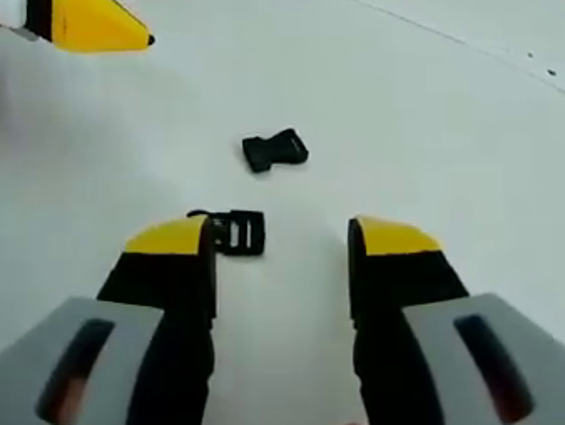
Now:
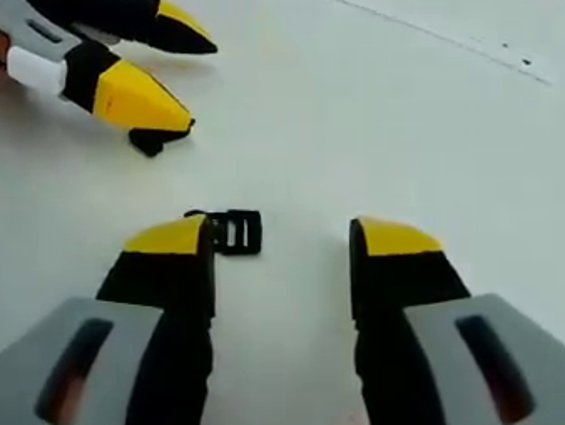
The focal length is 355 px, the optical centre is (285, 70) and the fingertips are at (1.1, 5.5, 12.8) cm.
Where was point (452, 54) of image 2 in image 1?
[468, 60]
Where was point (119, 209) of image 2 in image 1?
[124, 210]
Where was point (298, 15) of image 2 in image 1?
[314, 17]
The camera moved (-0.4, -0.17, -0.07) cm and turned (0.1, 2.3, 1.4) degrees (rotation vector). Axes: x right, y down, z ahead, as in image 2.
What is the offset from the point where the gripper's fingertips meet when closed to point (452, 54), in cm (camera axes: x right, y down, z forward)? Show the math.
Match in image 1: (468, 60)
Lens distortion: too large to triangulate
Depth ≈ 29.1 cm
Right of the camera ≈ 14.9 cm
Down from the camera ≈ -1.5 cm
From the fingertips = (right, down, depth) − fingertips = (14.9, -1.5, 29.1) − (1.1, 5.5, 12.8) = (13.8, -7.0, 16.3) cm
If I closed now, would that point be between the fingertips? no
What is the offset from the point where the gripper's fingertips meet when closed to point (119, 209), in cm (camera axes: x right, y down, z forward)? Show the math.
Match in image 1: (124, 210)
Lens distortion: too large to triangulate
Depth ≈ 13.7 cm
Right of the camera ≈ -7.4 cm
Down from the camera ≈ 6.2 cm
From the fingertips = (right, down, depth) − fingertips = (-7.4, 6.2, 13.7) − (1.1, 5.5, 12.8) = (-8.5, 0.7, 0.9) cm
If I closed now, would that point be between the fingertips? no
